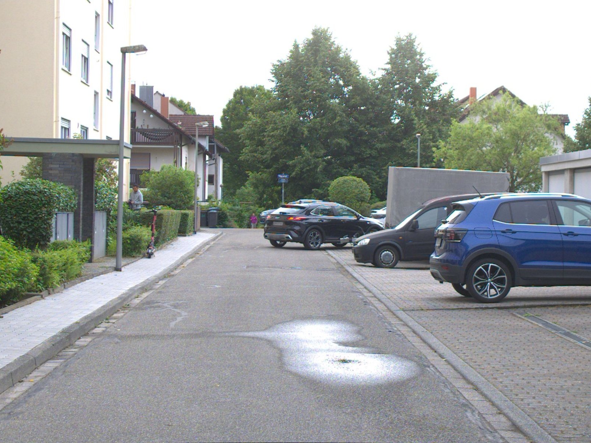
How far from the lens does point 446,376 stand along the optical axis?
1108 centimetres

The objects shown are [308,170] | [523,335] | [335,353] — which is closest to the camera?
[335,353]

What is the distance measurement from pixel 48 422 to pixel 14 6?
28.2 meters

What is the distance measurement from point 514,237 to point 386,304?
6.93 ft

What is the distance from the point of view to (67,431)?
849cm

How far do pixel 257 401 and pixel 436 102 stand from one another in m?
62.7

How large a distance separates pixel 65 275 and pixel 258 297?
9.85ft

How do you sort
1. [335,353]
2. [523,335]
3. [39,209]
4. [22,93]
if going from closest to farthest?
[335,353]
[523,335]
[39,209]
[22,93]

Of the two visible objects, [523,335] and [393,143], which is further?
[393,143]

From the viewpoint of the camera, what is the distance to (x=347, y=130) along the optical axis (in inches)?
2787

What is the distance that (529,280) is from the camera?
18.3 metres

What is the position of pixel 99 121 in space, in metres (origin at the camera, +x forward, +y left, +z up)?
(42.48, 6.58, 3.35)

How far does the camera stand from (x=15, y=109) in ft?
116

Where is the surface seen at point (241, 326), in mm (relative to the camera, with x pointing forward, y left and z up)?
(15268, 649, -1259)

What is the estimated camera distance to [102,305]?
17192 mm

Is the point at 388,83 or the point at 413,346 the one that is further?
the point at 388,83

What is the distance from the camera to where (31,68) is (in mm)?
35410

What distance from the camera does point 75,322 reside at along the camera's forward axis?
14628 millimetres

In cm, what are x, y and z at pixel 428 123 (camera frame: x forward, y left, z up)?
(6859, -720, 530)

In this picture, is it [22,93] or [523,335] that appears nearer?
[523,335]

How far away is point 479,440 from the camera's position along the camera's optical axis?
8.09 metres

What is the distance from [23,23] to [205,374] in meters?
26.3

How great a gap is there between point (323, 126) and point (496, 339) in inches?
2201
